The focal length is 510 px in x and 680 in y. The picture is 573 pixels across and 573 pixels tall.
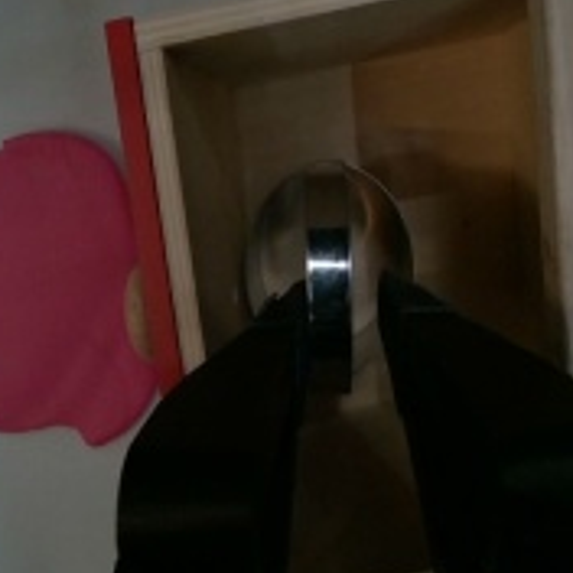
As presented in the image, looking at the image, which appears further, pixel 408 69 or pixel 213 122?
pixel 408 69

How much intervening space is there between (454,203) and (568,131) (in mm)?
94

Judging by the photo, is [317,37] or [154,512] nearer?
[154,512]

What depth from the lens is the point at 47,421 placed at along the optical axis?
208 mm

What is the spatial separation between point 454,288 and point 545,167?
0.096 m

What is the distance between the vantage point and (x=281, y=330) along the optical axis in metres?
0.111

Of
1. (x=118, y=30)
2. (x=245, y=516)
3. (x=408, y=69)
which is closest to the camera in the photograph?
(x=245, y=516)

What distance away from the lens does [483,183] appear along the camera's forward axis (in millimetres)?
184

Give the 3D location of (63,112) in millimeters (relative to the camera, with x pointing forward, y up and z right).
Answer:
(190, 49, -82)

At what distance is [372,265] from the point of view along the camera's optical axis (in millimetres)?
168

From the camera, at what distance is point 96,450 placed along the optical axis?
0.211 m

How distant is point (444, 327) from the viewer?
0.346ft

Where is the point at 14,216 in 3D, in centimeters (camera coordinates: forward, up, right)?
(19.5, 2.0, -10.2)

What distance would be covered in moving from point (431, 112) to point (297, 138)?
0.050 m

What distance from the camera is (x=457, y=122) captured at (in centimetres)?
18.2

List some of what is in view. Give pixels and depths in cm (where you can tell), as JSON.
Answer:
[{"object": "open drawer", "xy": [437, 105], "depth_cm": 18.1}, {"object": "cutter", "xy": [323, 242]}]

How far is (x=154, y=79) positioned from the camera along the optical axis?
0.360ft

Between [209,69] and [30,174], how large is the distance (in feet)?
0.293
